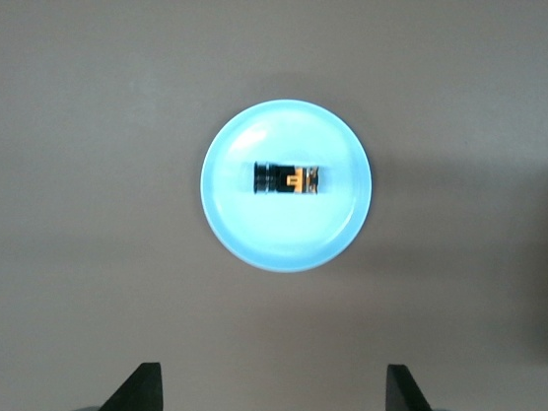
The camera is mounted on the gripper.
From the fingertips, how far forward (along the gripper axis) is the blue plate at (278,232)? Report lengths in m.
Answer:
0.279 m or so.
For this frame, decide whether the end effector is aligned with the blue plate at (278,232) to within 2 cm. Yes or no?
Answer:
no
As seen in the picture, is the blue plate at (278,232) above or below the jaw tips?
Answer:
In the picture, the blue plate at (278,232) is above the jaw tips.
